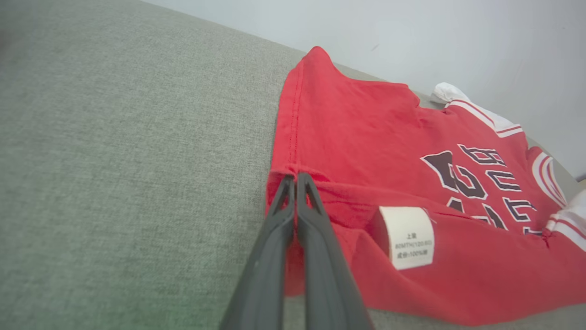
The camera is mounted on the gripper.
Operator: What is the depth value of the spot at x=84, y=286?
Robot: 9 centimetres
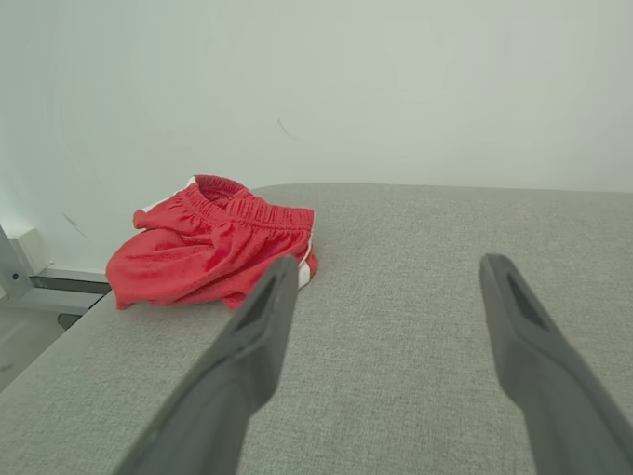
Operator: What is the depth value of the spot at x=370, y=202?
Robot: 48 centimetres
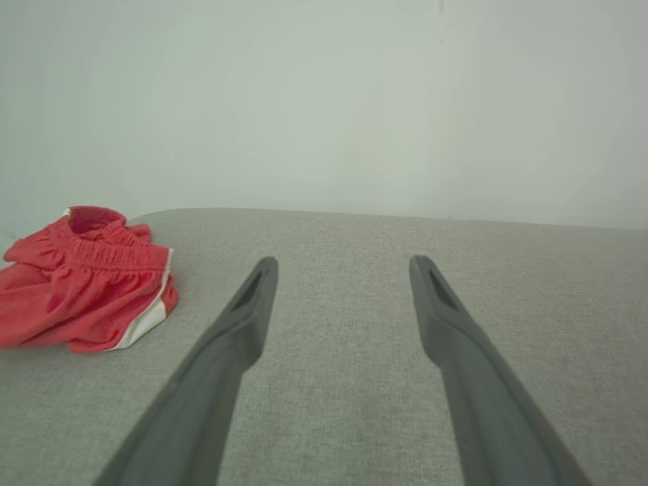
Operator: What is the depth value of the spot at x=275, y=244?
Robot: 36 centimetres
